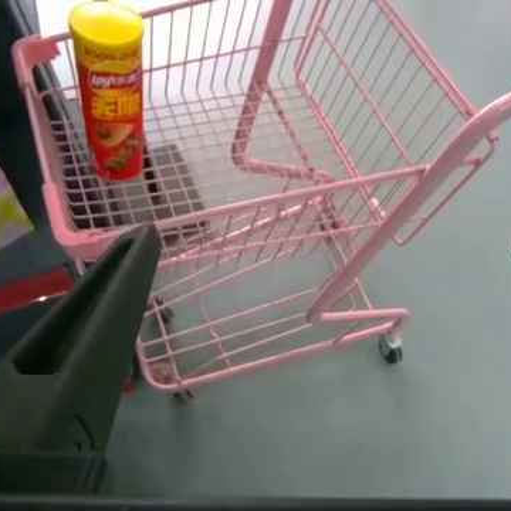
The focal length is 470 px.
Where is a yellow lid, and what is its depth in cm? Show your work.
Position in the image: (105, 23)
Endpoints: (68, 24), (142, 24)
Size in pixels = 142 − 68 = 74 px
Real size ≈ 6.7 cm
Distance from the camera = focal length × real size ÷ size in pixels = 470 × 6.7 ÷ 74 = 42.6 cm
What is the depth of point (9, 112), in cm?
73.9
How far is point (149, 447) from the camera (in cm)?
100.3
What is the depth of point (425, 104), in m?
1.642
